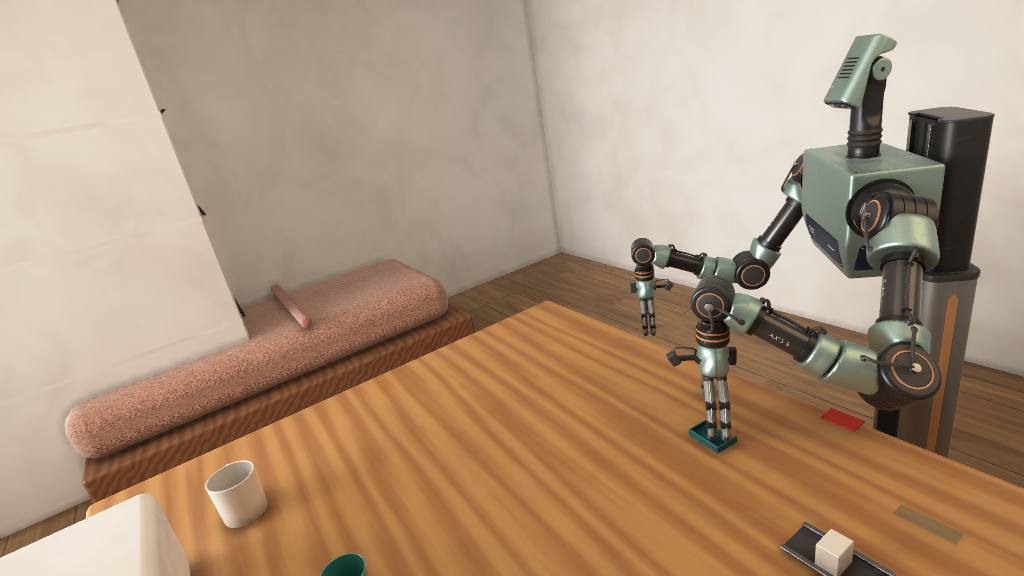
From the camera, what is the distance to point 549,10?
382.7 centimetres

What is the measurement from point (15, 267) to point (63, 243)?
0.618 feet

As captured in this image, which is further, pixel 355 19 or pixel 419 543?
pixel 355 19

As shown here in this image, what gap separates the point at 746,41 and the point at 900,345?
2.370m

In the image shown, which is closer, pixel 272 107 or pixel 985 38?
pixel 985 38

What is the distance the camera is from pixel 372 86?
11.521ft

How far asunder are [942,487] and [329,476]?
1.060 m

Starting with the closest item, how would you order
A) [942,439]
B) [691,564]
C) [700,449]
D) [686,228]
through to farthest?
1. [691,564]
2. [700,449]
3. [942,439]
4. [686,228]

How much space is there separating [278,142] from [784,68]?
2.835 metres

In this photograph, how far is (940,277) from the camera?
3.880 feet

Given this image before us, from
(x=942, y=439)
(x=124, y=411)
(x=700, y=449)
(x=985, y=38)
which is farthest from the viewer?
(x=124, y=411)

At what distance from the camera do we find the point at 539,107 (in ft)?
14.003

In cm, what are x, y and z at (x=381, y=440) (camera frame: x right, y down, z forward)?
(-28.3, 33.1, 116.9)

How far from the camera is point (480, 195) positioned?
4147 mm

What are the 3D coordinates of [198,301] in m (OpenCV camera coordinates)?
(-1.529, 0.066, 2.626)

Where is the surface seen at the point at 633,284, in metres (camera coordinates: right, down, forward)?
(0.378, -0.011, 1.676)

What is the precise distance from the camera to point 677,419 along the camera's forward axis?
1.069 metres

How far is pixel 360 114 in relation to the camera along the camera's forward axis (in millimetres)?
3509

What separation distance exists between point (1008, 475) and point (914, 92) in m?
1.508

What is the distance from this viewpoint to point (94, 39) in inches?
86.60

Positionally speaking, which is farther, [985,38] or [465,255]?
[465,255]

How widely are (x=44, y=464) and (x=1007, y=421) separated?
4.024 m

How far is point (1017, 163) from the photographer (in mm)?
2052
